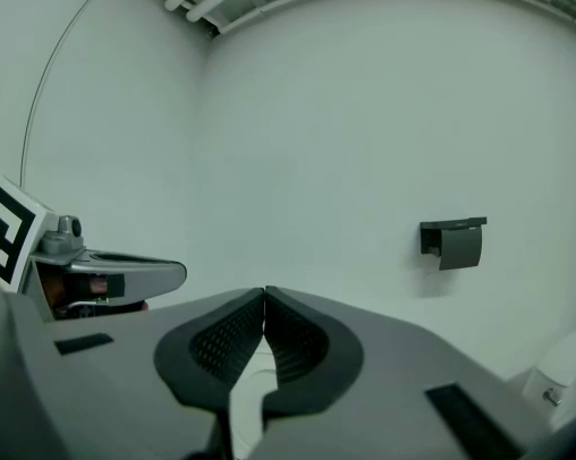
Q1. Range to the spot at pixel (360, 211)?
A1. about 54.6 cm

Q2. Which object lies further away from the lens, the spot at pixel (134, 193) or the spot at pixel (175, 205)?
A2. the spot at pixel (175, 205)

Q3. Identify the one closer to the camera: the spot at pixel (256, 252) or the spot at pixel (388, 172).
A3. the spot at pixel (388, 172)

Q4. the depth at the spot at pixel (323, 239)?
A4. about 59.4 cm

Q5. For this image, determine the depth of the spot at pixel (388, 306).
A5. about 52.1 cm

